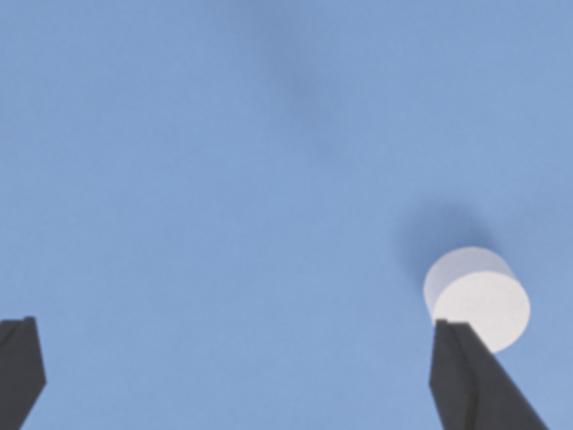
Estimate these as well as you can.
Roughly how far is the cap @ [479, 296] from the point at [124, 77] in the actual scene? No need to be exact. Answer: 9 cm
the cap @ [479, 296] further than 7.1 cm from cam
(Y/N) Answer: Y
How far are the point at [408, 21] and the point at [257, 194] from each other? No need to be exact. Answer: 5 cm
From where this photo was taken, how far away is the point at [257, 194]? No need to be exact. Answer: 16 cm
